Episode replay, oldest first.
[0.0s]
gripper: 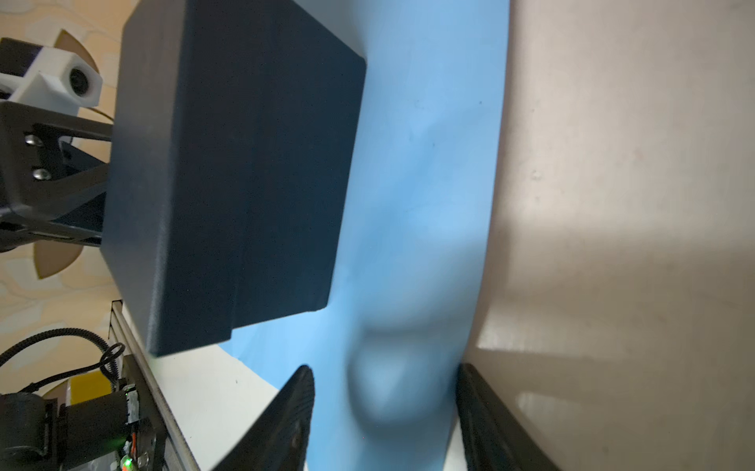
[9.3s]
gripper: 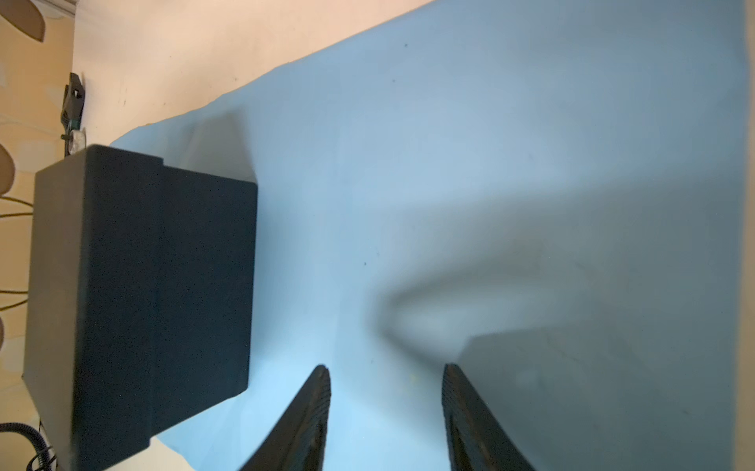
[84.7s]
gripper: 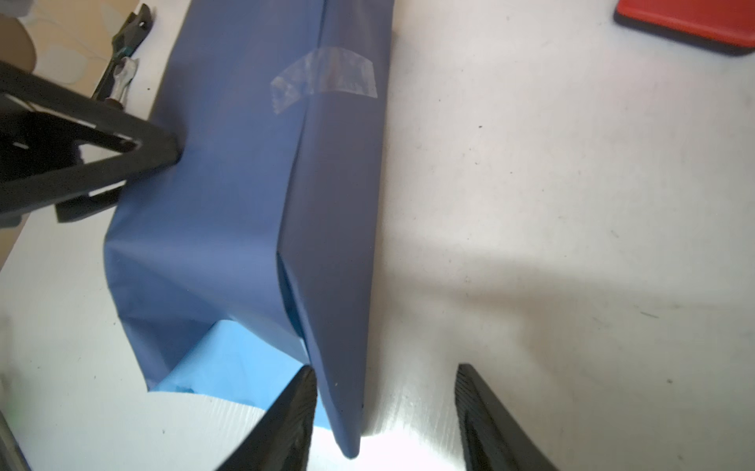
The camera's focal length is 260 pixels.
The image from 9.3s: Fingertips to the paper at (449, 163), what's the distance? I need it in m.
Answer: Roughly 0.080 m.
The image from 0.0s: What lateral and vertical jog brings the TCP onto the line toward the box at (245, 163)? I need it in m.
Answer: Left by 0.048 m and up by 0.065 m.
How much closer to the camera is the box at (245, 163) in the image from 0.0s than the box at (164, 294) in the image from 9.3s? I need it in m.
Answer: 0.037 m.
